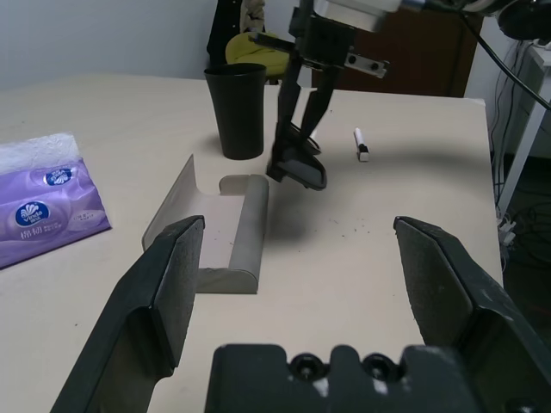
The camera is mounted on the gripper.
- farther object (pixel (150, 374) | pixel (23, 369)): Pixel (23, 369).
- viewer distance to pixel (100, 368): 6.3 cm.
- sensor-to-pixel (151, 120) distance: 64.4 cm.
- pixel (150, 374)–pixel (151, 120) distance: 63.3 cm.
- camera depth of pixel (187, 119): 64.0 cm.
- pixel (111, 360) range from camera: 6.5 cm.
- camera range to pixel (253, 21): 198.2 cm.
